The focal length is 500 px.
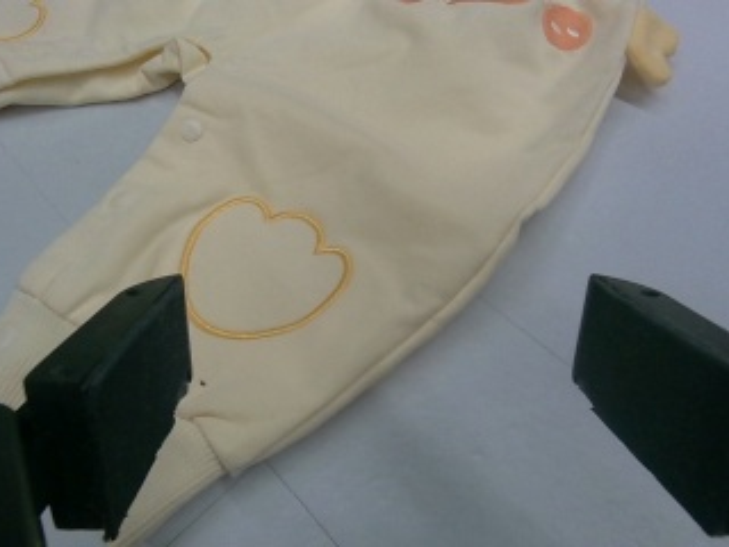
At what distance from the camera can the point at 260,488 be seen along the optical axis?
0.478 feet

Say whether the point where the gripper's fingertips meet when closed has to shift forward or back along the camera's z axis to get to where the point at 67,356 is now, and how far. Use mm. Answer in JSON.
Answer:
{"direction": "back", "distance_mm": 45}

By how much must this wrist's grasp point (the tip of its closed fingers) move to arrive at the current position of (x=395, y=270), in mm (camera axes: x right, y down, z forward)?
(8, -10, 63)

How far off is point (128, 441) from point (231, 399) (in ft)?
0.251

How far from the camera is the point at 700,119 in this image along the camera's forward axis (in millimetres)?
239

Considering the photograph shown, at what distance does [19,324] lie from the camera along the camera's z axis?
6.11 inches

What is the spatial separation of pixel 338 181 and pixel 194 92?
2.96 inches

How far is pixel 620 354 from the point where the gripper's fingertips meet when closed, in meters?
0.049

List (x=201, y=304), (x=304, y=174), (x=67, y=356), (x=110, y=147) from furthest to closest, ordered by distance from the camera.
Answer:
(x=110, y=147) > (x=304, y=174) > (x=201, y=304) > (x=67, y=356)

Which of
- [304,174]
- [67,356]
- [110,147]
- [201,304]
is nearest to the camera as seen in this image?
[67,356]

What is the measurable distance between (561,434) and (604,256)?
0.075 metres

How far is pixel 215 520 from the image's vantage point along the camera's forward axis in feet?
0.461

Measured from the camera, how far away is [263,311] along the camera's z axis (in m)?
0.167

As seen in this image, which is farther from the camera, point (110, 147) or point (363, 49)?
point (363, 49)

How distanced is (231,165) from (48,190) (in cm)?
8.3

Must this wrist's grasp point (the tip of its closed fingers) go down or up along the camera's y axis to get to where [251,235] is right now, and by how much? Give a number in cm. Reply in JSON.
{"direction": "up", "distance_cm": 2.2}

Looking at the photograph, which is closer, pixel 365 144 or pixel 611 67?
pixel 365 144

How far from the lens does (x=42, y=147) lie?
217mm

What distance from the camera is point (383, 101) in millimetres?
224

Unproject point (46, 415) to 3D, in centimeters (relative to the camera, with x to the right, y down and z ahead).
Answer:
(-4.2, 1.9, 6.3)

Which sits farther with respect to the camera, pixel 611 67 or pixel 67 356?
pixel 611 67

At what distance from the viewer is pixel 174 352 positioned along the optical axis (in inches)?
3.47

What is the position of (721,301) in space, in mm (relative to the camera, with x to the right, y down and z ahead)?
(129, 10, 186)

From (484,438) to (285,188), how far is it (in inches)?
4.53

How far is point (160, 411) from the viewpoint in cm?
8.3

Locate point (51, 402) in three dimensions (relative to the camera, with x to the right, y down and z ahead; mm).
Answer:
(-41, 17, 62)

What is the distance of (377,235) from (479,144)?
0.071 metres
